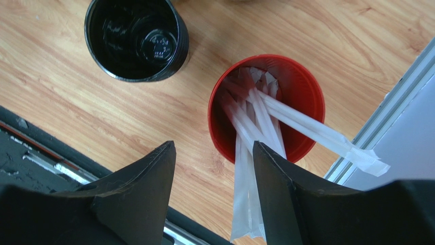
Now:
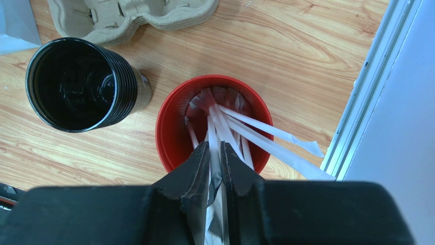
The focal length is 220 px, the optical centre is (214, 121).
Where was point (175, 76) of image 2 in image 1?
[215, 47]
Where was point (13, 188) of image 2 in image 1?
[25, 122]
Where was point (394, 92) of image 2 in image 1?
[418, 112]
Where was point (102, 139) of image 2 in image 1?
[127, 94]
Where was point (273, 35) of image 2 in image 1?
[322, 30]
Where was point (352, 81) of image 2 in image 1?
[384, 93]
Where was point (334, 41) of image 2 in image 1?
[379, 50]
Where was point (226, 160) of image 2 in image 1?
on the gripper
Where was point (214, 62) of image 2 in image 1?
[257, 42]
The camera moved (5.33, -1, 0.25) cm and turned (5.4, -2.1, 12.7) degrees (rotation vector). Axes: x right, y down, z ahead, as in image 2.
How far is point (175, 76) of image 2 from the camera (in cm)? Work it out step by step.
In image 1: (215, 47)
Lens distortion: small
Without the rotation = (215, 47) rotated by (-5.4, 2.1, -12.7) degrees = (209, 70)
Shift in x = 209 - 175 = 34 px
Pixels from centre = 209 - 214 = -5 px
Depth = (focal length * move right - pixels from centre * move ahead) / shift = (220 * 5.33 - (-5) * 0.25) / 34 = (1172.6 - (-1.25)) / 34 = 1173.85 / 34 = 34.5 cm
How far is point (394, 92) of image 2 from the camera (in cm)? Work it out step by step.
In image 1: (418, 112)
Lens distortion: small
Without the rotation = (418, 112) rotated by (-5.4, 2.1, -12.7) degrees = (427, 86)
Shift in x = 427 - 394 = 33 px
Pixels from centre = 427 - 214 = 213 px
Depth = (focal length * move right - pixels from centre * move ahead) / shift = (220 * 5.33 - 213 * 0.25) / 33 = (1172.6 - 53.25) / 33 = 1119.35 / 33 = 33.9 cm
